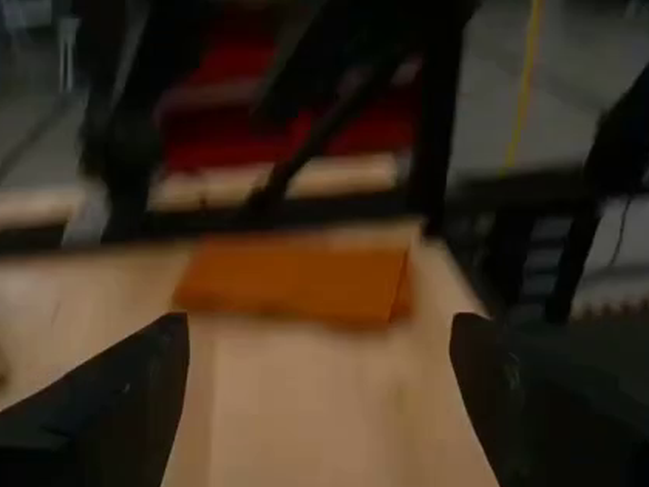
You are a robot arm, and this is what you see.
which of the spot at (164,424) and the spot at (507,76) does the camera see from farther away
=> spot at (507,76)
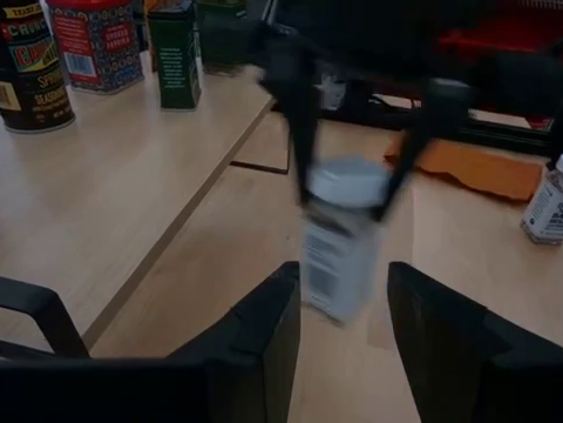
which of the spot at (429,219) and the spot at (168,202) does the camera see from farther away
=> spot at (429,219)
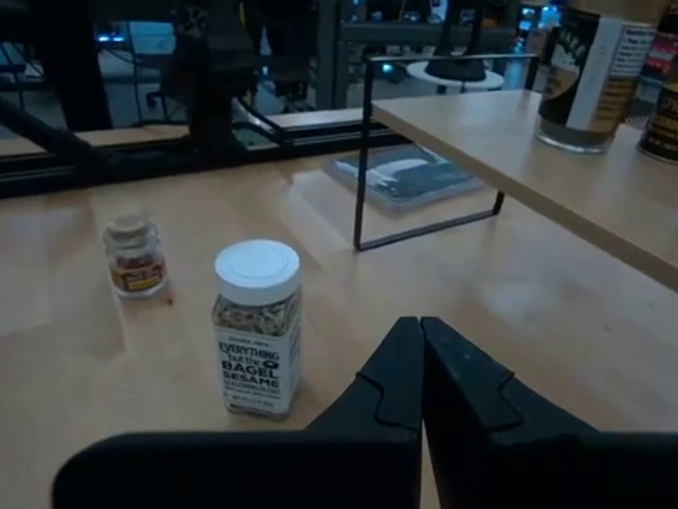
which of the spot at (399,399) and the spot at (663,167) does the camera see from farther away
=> spot at (663,167)
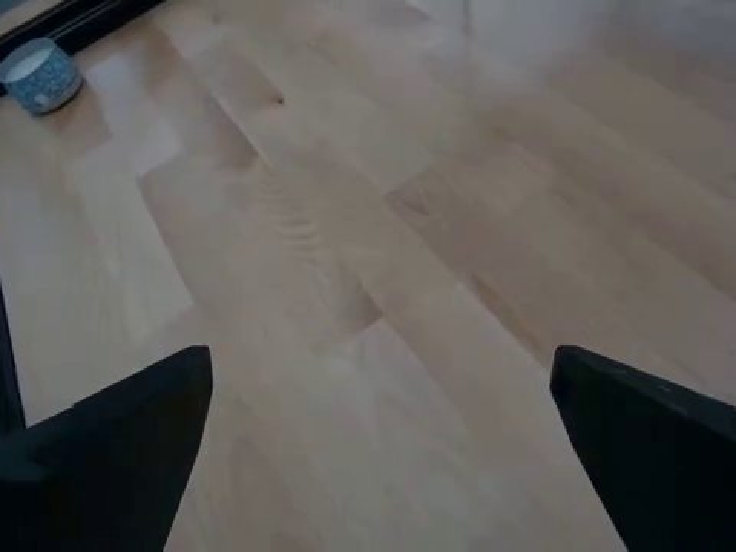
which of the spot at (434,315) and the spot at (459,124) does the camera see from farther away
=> spot at (459,124)
